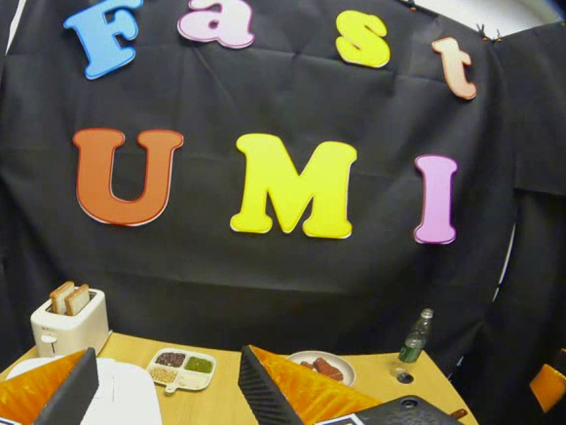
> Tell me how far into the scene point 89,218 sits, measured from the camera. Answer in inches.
about 27.9 in
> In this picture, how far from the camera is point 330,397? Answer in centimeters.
about 10.0 cm
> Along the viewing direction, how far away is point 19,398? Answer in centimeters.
about 6.1 cm
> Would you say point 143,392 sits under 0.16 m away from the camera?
nope
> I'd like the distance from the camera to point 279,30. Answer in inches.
about 29.8 in
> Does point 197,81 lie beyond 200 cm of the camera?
nope
